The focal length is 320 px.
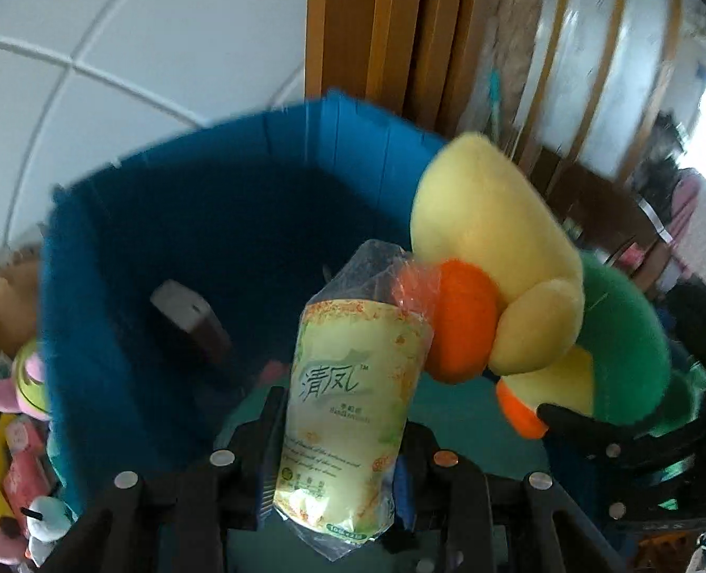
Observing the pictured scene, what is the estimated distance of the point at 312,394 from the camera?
9.0 centimetres

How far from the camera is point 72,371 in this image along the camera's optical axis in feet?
0.422

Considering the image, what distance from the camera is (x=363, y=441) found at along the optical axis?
8.1cm

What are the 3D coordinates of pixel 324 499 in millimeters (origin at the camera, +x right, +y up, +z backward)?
(-7, -59, -76)

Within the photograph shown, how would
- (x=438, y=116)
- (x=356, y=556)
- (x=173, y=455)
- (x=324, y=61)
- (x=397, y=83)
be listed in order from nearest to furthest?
(x=356, y=556)
(x=173, y=455)
(x=324, y=61)
(x=397, y=83)
(x=438, y=116)

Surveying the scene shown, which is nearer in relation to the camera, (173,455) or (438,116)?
(173,455)

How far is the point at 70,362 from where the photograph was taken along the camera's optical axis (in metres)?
0.131

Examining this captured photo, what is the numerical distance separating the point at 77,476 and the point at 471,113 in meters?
1.071

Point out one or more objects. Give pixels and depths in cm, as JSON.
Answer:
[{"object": "blue bin", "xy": [130, 253], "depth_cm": 35.6}, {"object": "plastic-wrapped pocket pack", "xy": [347, 421], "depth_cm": 8.3}, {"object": "small grey box", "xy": [189, 317], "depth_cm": 36.7}]

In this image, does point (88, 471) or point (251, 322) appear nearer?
point (88, 471)

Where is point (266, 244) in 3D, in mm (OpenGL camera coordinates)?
(-140, 69, -510)

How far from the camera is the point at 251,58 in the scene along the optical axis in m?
0.506

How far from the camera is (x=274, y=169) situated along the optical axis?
443 millimetres

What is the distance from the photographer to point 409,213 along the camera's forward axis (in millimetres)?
395

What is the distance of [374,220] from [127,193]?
0.332m

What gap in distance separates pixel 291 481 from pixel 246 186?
16.66 inches

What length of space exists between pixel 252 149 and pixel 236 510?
0.435m

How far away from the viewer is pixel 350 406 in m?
0.085
